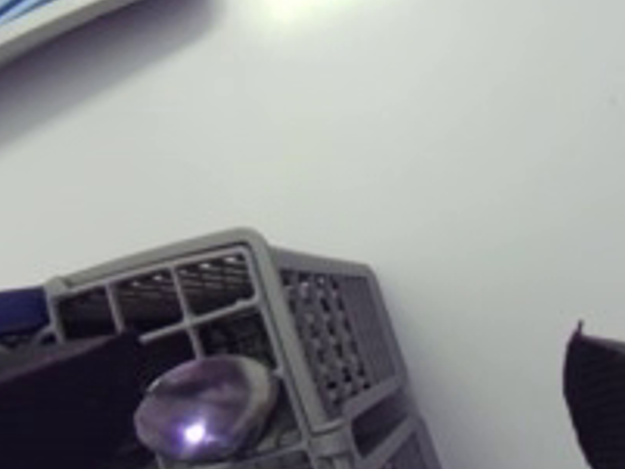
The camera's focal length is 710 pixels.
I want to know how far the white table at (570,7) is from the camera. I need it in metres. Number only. 0.257
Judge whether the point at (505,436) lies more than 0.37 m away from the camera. no
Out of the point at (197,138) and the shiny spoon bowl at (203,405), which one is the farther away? point at (197,138)
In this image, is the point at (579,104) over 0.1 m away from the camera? yes
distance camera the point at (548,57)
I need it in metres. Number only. 0.259
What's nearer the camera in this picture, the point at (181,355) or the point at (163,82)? point at (181,355)
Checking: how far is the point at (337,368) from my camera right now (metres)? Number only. 0.196
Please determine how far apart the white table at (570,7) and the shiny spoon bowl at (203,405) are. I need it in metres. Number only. 0.209
